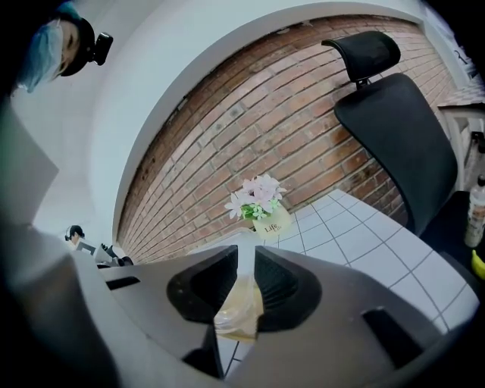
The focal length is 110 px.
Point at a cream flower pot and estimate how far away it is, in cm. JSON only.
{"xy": [273, 222], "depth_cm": 33.5}
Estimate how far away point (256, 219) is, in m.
0.35
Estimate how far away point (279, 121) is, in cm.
37.2
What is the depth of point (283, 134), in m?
0.38
